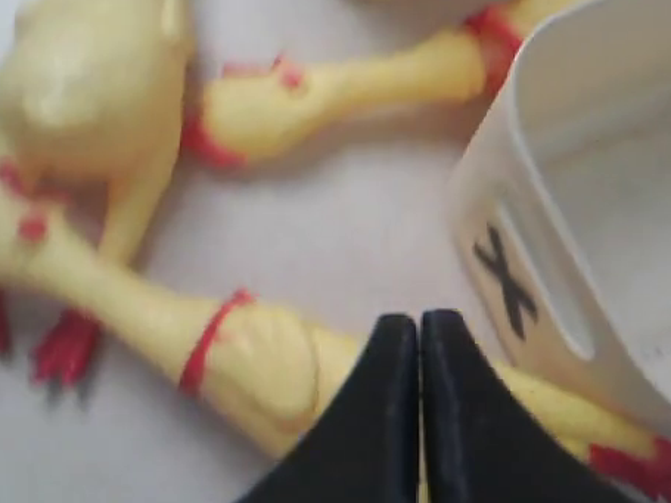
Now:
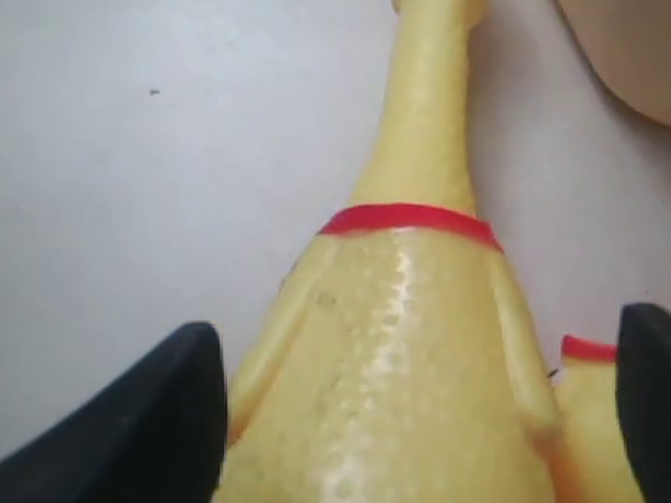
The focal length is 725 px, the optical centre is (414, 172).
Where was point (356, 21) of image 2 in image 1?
out of view
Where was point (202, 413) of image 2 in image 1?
on the gripper
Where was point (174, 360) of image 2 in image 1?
on the gripper
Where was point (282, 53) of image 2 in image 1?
out of view
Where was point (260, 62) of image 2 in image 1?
out of view
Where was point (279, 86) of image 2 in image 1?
out of view
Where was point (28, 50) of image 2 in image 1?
out of view
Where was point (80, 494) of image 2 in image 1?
on the gripper
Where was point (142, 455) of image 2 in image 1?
on the gripper
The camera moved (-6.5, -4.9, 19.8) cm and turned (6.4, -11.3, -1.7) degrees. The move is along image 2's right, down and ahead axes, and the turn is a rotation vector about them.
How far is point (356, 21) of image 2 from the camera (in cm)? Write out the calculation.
In image 1: out of view, so can't triangulate
Depth by eye ≈ 27.7 cm
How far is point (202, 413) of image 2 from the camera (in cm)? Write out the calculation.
In image 1: it moves with the camera, so can't triangulate
Depth by eye ≈ 10.7 cm
